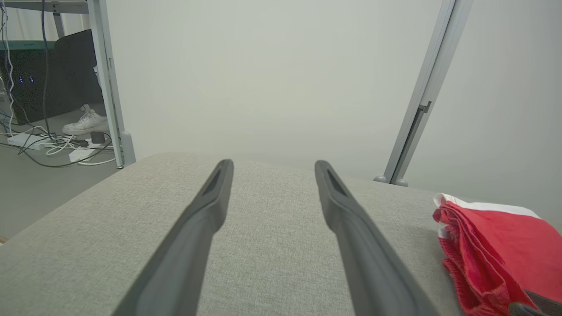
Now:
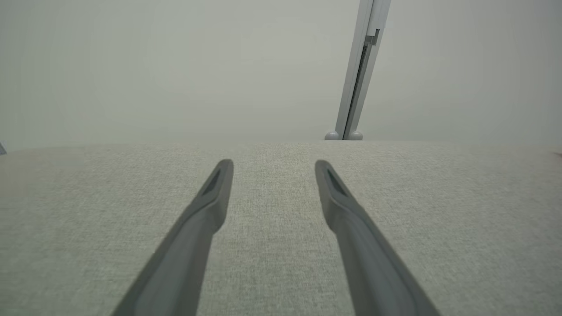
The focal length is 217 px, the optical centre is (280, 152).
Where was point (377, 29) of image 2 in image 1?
[430, 101]
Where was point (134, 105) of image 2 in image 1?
[233, 131]
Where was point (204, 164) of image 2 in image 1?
[299, 182]
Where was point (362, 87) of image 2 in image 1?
[412, 143]
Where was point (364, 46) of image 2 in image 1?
[417, 112]
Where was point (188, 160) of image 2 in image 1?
[289, 178]
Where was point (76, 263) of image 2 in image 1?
[249, 217]
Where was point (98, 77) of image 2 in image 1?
[215, 108]
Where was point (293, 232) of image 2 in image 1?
hidden
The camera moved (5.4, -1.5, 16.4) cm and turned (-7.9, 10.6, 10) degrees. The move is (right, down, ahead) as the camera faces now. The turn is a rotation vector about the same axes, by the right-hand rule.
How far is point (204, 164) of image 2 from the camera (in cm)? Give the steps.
Match in image 1: (299, 182)
Lens distortion: small
Corrected for the turn = (299, 182) rotated by (7.9, -10.6, -10) degrees = (261, 152)
Shift in x = 261 - 204 = 57 px
Pixels from centre = 261 - 280 = -19 px
Depth = (focal length * move right - pixels from centre * move ahead) / shift = (217 * 5.4 - (-19) * 16.4) / 57 = (1171.8 - (-311.6)) / 57 = 1483.4 / 57 = 26.0 cm
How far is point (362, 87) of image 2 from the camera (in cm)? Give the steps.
Match in image 1: (412, 143)
Lens distortion: small
Corrected for the turn = (412, 143) rotated by (7.9, -10.6, -10) degrees = (359, 97)
Shift in y = 97 - 87 = 10 px
Pixels from centre = 97 - 152 = -55 px
Depth = (focal length * move down - pixels from centre * move ahead) / shift = (217 * (-1.5) - (-55) * 16.4) / 10 = (-325.5 - (-902)) / 10 = 576.5 / 10 = 57.6 cm
